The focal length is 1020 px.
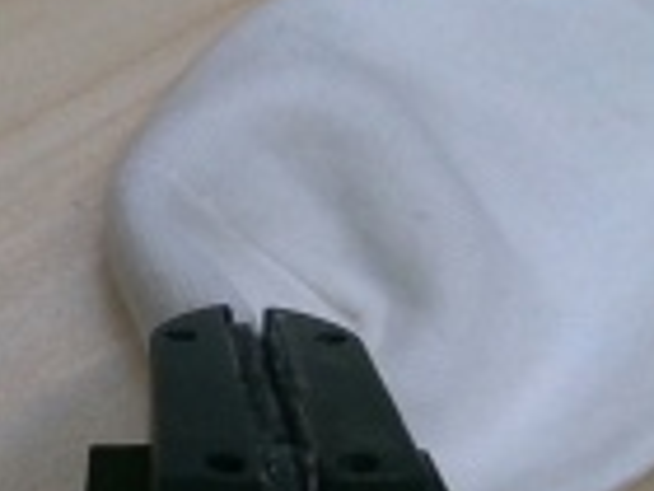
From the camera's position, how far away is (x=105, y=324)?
0.12 metres

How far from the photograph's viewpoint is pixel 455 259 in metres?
0.11

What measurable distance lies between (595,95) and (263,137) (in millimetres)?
50

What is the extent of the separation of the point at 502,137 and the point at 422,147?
1.4 centimetres

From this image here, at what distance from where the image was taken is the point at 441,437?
0.10 m

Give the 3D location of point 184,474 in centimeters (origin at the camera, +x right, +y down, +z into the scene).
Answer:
(-1.0, 1.7, 7.3)

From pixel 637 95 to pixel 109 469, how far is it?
0.10 meters

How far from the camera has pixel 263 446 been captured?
0.08 m

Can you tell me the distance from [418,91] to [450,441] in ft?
0.16

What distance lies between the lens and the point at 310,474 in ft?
0.25

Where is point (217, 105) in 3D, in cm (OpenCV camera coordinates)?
(-1.3, -1.6, 12.0)

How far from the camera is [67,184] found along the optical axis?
0.13m

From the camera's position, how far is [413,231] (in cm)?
11.4

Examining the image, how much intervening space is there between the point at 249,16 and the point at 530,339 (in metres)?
0.06

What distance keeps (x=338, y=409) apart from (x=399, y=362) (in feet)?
0.07

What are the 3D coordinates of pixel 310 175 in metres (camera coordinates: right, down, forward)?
(-0.002, -0.008, 0.116)

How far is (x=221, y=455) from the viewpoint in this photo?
0.249 ft

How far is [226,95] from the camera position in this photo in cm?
12.1
